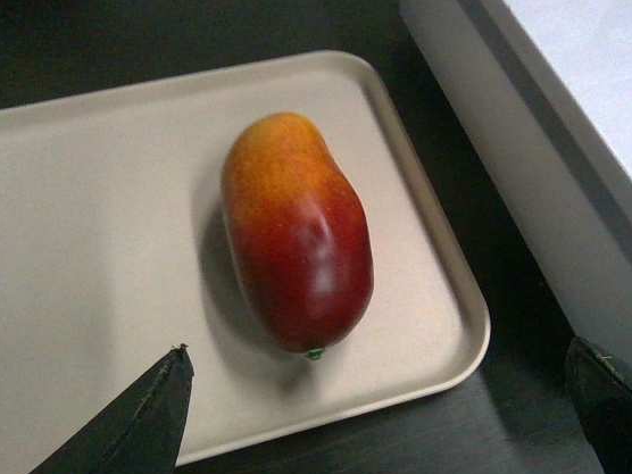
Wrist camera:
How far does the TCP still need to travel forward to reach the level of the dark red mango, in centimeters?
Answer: Approximately 8.3 centimeters.
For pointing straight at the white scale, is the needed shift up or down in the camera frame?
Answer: Up.
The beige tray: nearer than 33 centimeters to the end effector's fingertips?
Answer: Yes.
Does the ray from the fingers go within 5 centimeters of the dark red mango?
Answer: Yes.
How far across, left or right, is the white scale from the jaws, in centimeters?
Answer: 8.4 centimeters right.
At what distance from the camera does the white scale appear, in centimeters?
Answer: Approximately 15.9 centimeters.
